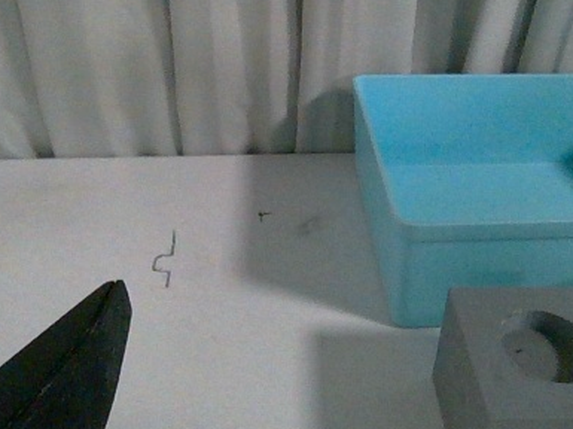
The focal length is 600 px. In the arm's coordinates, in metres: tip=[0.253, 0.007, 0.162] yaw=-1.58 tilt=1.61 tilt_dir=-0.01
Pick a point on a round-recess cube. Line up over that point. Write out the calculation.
Round-recess cube: pixel (541, 395)
Where the gripper would land: below the picture
Gap right in the picture ~ 0.112 m
Gap up in the picture ~ 0.121 m
Picture right, in the arm's axes = (cos(yaw), sin(yaw)) = (cos(-1.58), sin(-1.58)) = (-0.009, -1.000)
Picture up, in the arm's axes = (-sin(yaw), cos(yaw)) = (1.000, -0.009)
Move = gap right * picture right + gap up * picture up = 0.112 * (-0.009, -1.000) + 0.121 * (1.000, -0.009) = (0.120, -0.113) m
New position = tip + move = (0.253, 0.007) + (0.120, -0.113) = (0.373, -0.106) m
Distance to move = sqrt(0.120**2 + (-0.113)**2) = 0.165 m
Lined up before moving (within 0.02 m)? 0.165 >= 0.02, so no
